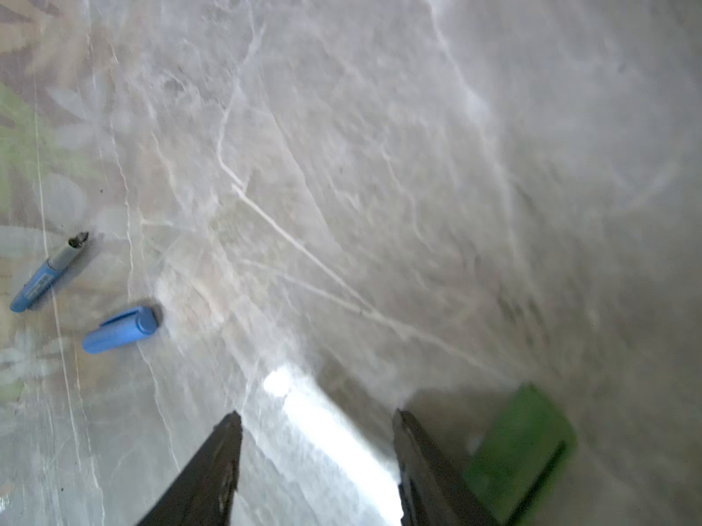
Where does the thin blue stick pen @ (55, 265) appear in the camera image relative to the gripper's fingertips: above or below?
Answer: above
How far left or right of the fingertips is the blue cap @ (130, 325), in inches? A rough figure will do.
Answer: 4 left
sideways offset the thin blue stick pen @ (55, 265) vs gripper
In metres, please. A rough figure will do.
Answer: 0.18 left
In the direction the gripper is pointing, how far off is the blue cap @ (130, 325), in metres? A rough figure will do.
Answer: 0.06
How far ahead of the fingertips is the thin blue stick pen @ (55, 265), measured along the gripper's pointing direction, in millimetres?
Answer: 122
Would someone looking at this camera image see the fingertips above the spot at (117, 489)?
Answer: yes
